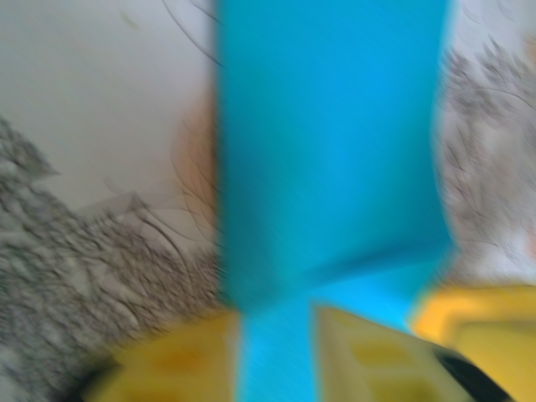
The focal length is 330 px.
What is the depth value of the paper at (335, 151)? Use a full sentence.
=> The distance from the camera to the paper at (335, 151) is 10.2 cm.
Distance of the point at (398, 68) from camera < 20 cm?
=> yes
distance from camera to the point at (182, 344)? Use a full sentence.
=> The picture puts the point at (182, 344) at a depth of 7.1 cm.
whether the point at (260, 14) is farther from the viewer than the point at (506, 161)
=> no
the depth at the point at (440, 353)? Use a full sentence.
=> Measured from the camera, the point at (440, 353) is 6.3 cm away.
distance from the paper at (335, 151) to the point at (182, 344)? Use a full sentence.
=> The paper at (335, 151) and the point at (182, 344) sit about 6.9 cm from each other.
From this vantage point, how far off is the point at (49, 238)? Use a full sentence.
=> The distance from the camera to the point at (49, 238) is 6.3 cm.
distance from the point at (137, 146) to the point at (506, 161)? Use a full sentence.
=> From the point at (137, 146) to the point at (506, 161) it is 19.4 cm.
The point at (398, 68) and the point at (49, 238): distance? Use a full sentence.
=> The direct distance between the point at (398, 68) and the point at (49, 238) works out to 11.3 cm.
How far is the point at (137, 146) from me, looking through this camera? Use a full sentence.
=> The depth of the point at (137, 146) is 6.9 cm.
